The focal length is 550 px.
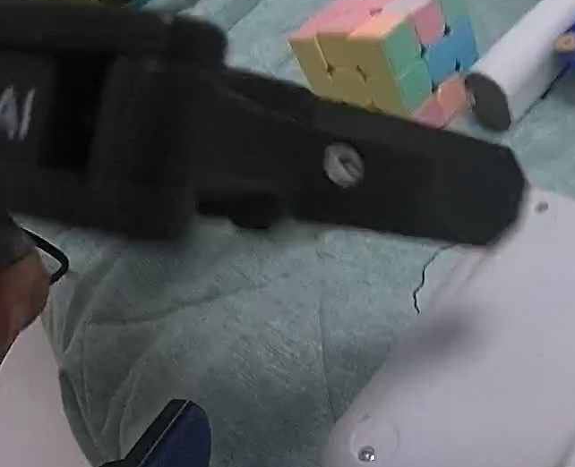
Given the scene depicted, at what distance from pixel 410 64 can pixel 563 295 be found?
11.6 centimetres

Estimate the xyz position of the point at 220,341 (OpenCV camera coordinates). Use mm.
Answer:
(-23, 35, 181)

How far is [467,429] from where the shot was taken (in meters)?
0.121

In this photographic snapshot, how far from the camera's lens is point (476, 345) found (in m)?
0.134

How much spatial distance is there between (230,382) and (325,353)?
3.2 centimetres

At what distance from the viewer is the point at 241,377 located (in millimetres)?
169

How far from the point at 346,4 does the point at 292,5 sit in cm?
17.6

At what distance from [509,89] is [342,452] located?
150mm

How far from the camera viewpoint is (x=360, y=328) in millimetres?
165

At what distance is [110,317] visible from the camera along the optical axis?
0.219m

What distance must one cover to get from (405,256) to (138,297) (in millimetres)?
109

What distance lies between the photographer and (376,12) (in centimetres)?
21.5

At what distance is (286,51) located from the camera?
1.103ft

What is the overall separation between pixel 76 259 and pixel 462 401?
209 mm

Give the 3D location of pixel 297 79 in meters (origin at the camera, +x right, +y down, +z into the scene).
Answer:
(0.004, -0.088, 0.307)

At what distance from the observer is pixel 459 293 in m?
0.146

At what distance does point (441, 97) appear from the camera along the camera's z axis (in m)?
0.223

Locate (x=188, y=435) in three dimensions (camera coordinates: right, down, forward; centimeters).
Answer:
(-2.2, 4.1, 10.9)
